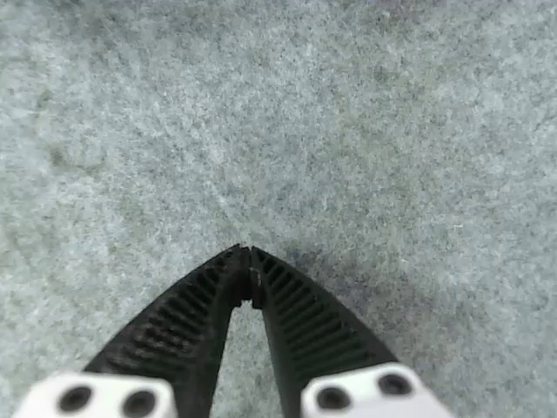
> dist pixel <503, 33> to pixel <359, 81>?
Options: 95 mm | 52 mm
52 mm
> In three-dimensional space, how far apart are pixel <104, 23> and pixel <146, 394>?
Options: 206 mm | 77 mm | 126 mm
126 mm
> Check which of pixel <146, 394> and pixel <104, 23> is farther from the camera.
Options: pixel <104, 23> | pixel <146, 394>
pixel <104, 23>
> What's the distance from my viewpoint to pixel <371, 206>?
Options: 30 mm | 64 mm | 14 mm | 136 mm
136 mm
> what is distance of pixel <470, 56> to the camera
Options: 29 mm | 63 mm | 137 mm
137 mm
